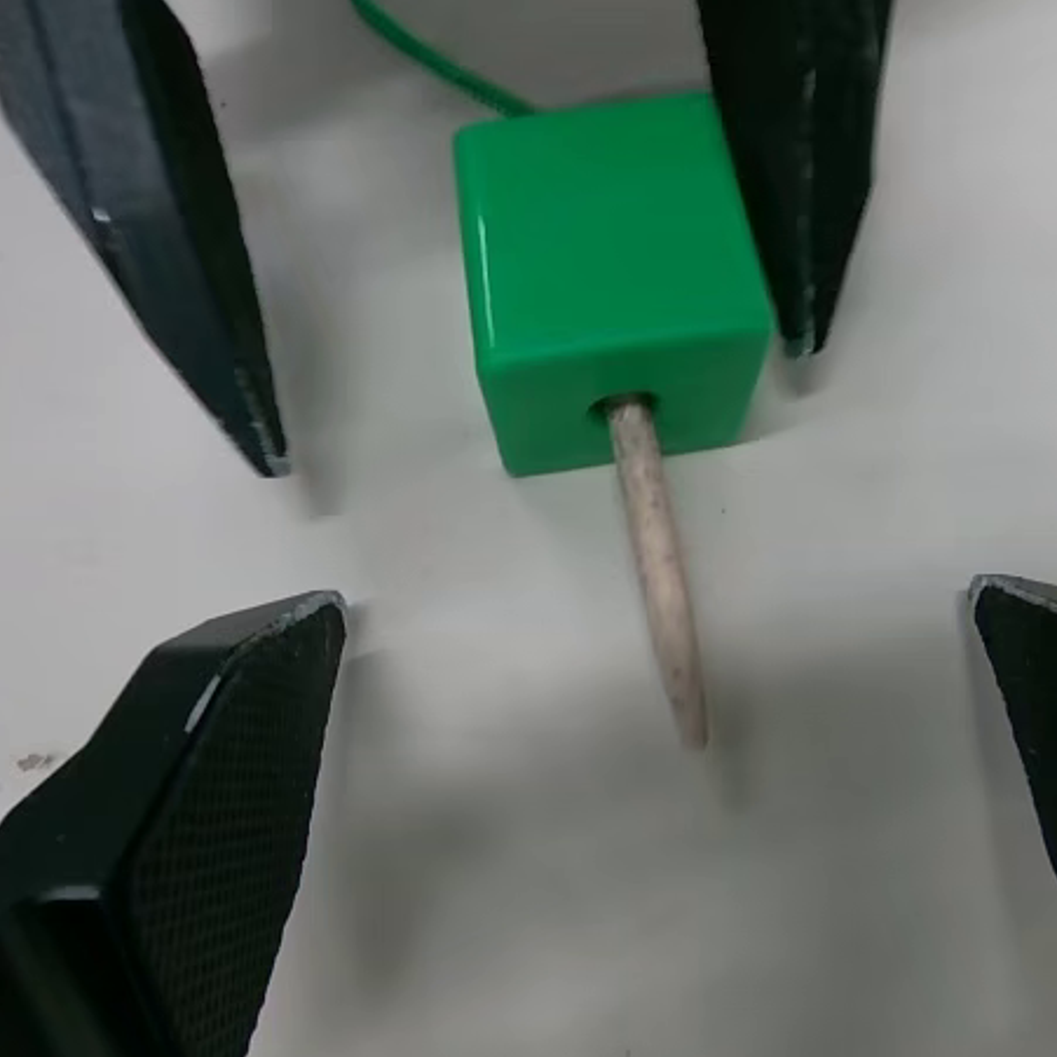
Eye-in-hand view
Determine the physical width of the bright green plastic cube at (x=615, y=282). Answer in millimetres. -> 29mm wide.
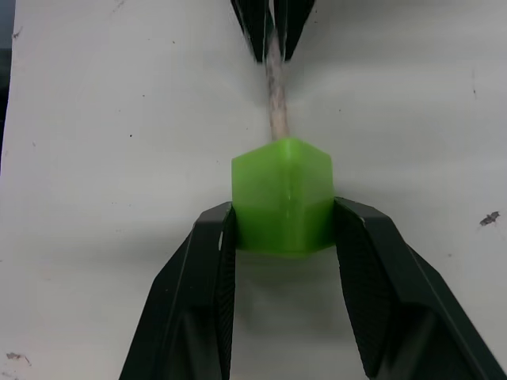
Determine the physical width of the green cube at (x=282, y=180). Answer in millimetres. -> 30mm wide.
